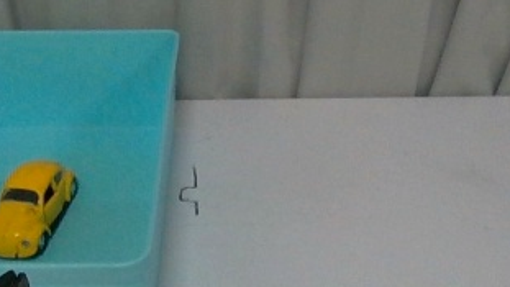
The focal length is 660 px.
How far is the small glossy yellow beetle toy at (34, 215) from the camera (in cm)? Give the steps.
Real size ≈ 4.3 cm
Edges: (1, 197), (54, 226)
Apparent size = sqrt((54 - 1)^2 + (226 - 197)^2) = 60 px
Distance = focal length * real size / apparent size = 660 * 4.3 / 60 = 47.3 cm
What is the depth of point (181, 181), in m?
0.565
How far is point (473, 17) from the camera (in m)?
0.621
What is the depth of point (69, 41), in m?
0.577
